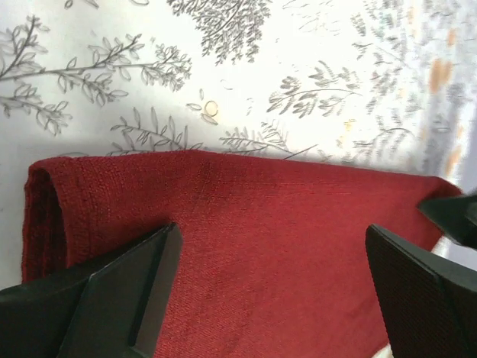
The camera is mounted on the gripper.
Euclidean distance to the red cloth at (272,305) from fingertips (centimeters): 9.9
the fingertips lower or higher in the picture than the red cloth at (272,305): higher
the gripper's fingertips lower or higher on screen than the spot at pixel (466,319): higher
